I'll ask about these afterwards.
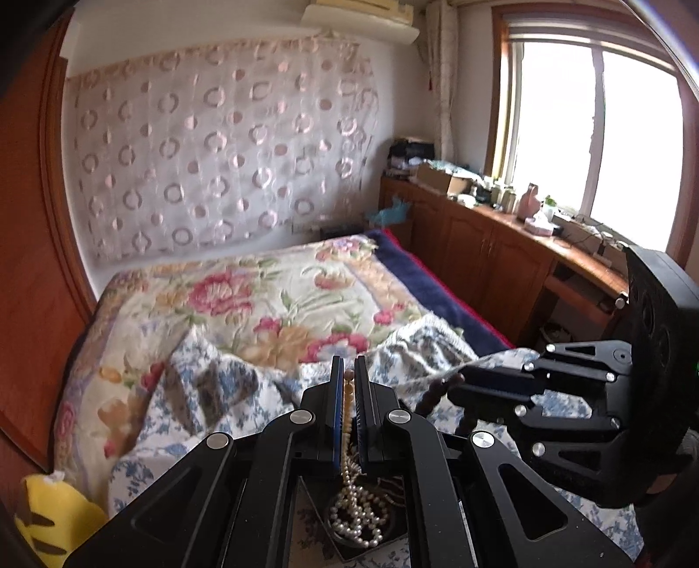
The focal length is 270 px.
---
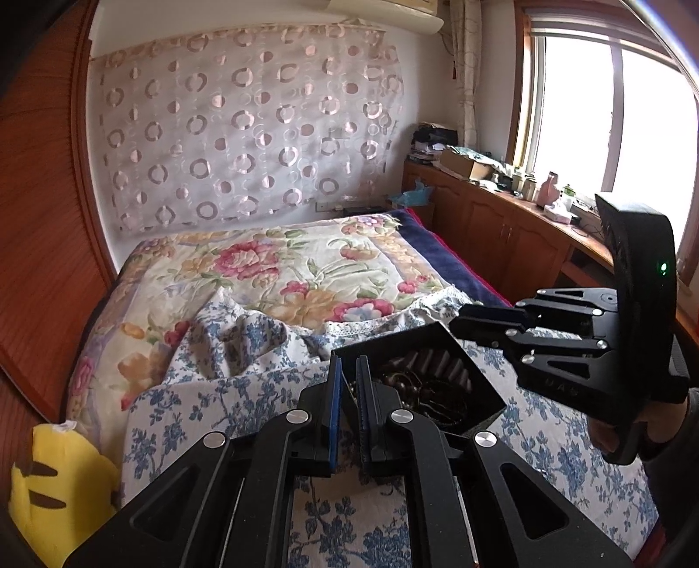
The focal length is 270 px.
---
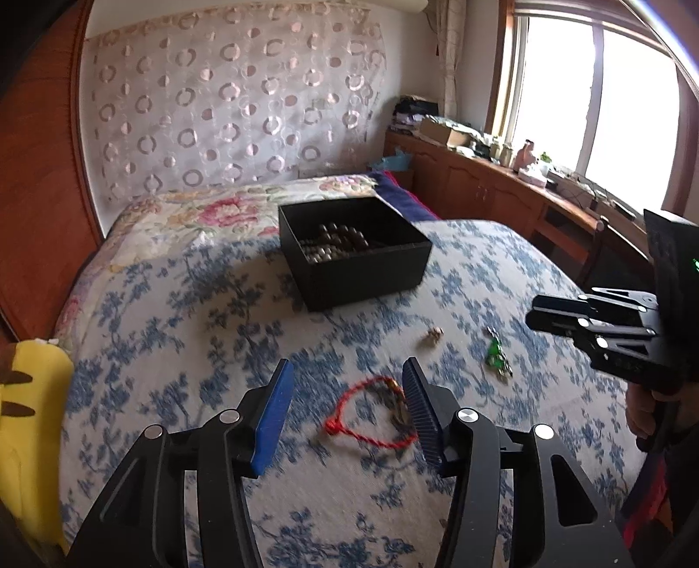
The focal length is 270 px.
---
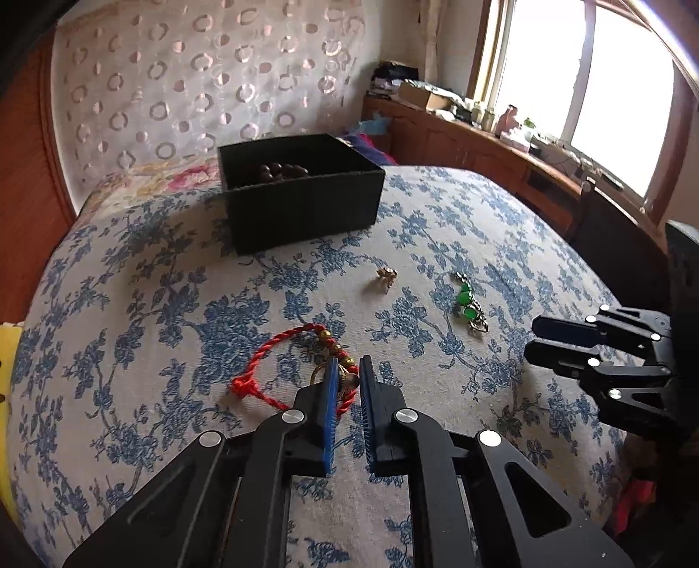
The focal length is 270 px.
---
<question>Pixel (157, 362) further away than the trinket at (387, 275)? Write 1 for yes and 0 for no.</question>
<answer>0</answer>
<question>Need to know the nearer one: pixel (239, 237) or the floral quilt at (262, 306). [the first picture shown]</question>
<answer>The floral quilt at (262, 306)</answer>
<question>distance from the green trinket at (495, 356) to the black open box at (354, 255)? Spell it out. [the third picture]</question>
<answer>Sixteen centimetres</answer>
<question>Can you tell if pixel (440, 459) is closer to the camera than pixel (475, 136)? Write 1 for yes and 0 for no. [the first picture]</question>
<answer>1</answer>
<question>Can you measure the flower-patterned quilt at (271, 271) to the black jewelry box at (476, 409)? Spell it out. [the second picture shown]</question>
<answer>Eighty-seven centimetres</answer>
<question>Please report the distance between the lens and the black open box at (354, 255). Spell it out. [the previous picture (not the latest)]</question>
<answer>Twenty-two centimetres</answer>
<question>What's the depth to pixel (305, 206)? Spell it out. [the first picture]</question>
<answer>One hundred ninety-three centimetres</answer>
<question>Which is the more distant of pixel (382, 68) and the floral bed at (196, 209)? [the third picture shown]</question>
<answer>Pixel (382, 68)</answer>
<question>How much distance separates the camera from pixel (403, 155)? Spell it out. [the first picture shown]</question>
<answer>One hundred eighty-five centimetres</answer>
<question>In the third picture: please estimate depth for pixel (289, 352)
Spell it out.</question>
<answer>Twenty-one centimetres</answer>
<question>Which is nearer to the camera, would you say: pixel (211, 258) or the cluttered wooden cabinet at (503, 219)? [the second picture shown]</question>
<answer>Pixel (211, 258)</answer>
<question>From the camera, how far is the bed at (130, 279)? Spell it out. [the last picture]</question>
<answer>Seventeen centimetres</answer>
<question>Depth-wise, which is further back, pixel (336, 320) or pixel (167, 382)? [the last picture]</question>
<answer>Pixel (336, 320)</answer>
